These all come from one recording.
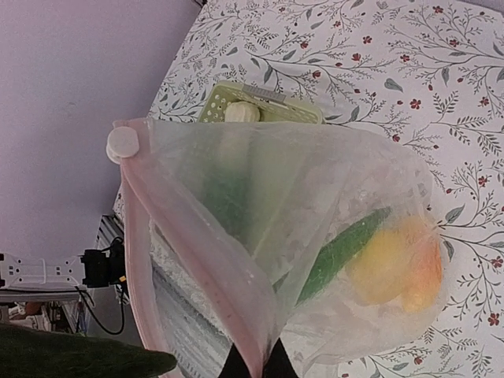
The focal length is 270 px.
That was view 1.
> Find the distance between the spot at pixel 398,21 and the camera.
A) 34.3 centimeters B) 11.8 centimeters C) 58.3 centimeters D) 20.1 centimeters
A) 34.3 centimeters
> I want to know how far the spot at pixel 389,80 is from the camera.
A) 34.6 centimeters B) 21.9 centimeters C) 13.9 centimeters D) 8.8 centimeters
A) 34.6 centimeters
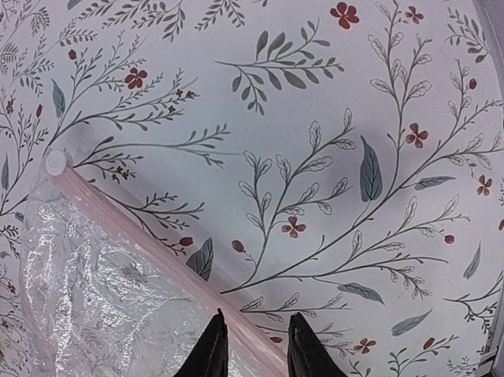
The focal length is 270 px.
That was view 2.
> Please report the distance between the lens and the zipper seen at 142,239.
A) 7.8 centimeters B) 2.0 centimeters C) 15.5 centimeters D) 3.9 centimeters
C) 15.5 centimeters
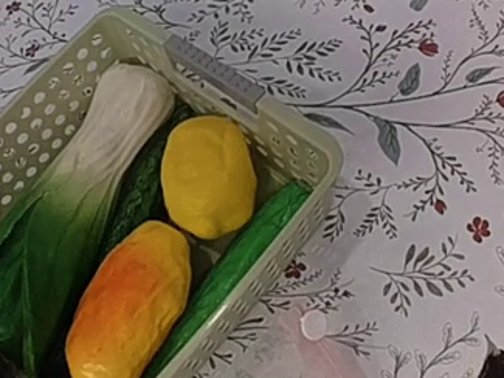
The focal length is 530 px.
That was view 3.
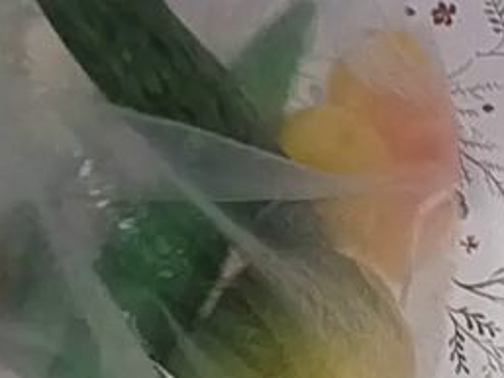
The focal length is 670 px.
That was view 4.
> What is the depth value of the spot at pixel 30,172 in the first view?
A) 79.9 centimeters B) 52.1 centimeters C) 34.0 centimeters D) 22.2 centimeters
B) 52.1 centimeters
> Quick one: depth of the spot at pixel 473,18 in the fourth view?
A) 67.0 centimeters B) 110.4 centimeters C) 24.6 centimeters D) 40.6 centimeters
D) 40.6 centimeters
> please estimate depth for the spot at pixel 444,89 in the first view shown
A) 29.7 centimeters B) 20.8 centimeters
A) 29.7 centimeters
